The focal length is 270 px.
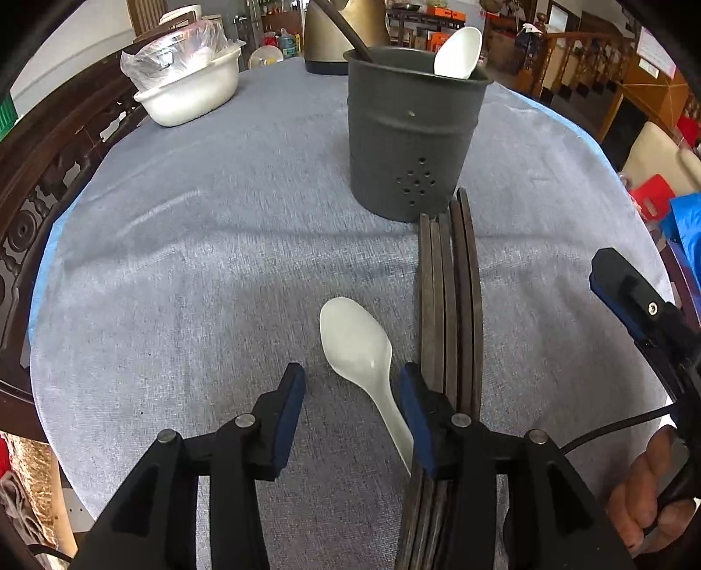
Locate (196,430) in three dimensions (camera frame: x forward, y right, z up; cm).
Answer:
(11.0, -7.9, -6.7)

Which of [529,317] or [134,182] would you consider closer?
[529,317]

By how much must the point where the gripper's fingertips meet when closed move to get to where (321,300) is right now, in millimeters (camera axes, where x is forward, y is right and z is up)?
(12, -15, 35)

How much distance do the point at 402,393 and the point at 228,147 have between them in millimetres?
267

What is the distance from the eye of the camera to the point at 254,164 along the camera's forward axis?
202mm

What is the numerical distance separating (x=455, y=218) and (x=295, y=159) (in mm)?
140

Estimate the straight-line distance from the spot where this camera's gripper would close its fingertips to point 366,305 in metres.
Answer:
0.035

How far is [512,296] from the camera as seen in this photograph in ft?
0.467

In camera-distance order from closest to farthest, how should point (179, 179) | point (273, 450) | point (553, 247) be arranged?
point (273, 450) → point (553, 247) → point (179, 179)

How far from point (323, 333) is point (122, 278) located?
16.7 cm

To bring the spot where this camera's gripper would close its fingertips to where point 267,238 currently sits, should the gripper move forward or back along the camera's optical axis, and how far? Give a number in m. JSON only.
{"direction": "forward", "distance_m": 0.029}

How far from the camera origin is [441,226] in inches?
6.11

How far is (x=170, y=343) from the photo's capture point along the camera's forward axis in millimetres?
131

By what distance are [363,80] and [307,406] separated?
0.521ft

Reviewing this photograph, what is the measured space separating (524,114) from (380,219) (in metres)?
0.366

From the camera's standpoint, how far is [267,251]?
0.508ft

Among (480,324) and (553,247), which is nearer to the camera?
(480,324)

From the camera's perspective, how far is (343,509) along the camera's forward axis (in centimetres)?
9.6

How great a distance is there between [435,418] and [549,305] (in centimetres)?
12.3

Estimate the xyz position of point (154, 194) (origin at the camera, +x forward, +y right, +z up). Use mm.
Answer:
(195, -189, 103)

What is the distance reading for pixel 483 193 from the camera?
183 millimetres

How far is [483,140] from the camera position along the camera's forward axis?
8.87 inches

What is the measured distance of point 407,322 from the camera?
5.38 inches

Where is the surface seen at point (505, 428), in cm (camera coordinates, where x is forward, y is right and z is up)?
(10.9, 7.9, -6.5)

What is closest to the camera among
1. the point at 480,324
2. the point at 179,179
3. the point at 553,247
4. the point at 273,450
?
the point at 273,450

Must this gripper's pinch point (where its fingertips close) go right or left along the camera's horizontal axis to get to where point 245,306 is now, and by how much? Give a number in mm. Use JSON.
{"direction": "left", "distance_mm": 57}

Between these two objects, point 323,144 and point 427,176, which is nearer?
point 427,176
